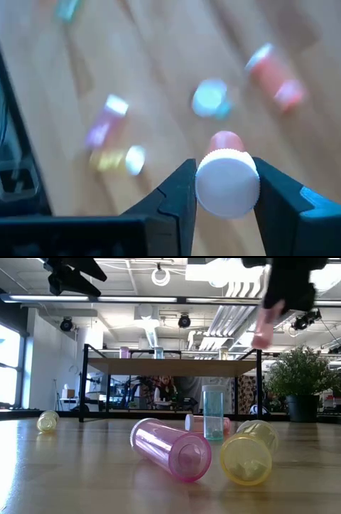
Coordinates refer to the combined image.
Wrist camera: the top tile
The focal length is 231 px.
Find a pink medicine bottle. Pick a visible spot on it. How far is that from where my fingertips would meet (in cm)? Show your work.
Where the fingertips would meet: pixel (225, 167), depth: about 10.9 cm
Pink medicine bottle: pixel (226, 180), depth: about 8.9 cm
Ahead = object depth - fingertip depth = 8.9 - 10.9 = -2.0 cm
Right of the fingertips: about -0.1 cm
Down from the fingertips: about 0.2 cm
Total distance = sqrt(ahead^2 + right^2 + down^2) = sqrt((-2.0)^2 + (-0.1)^2 + 0.2^2) = 2.0 cm
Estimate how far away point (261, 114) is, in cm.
25.5
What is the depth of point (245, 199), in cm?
8.9
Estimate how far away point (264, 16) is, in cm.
26.4
